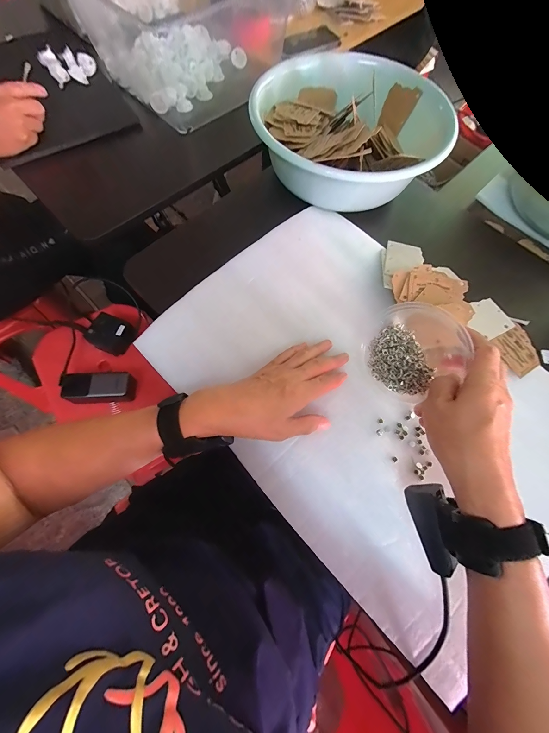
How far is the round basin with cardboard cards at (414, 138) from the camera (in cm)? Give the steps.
Edges: (249, 118), (458, 120)
Real size ≈ 33.9 cm
Apparent size = √((458 − 249)² + (120 − 118)²) = 209 px
Focal length ≈ 290 px
Depth = focal length × real size ÷ apparent size = 290 × 33.9 ÷ 209 = 47.0 cm
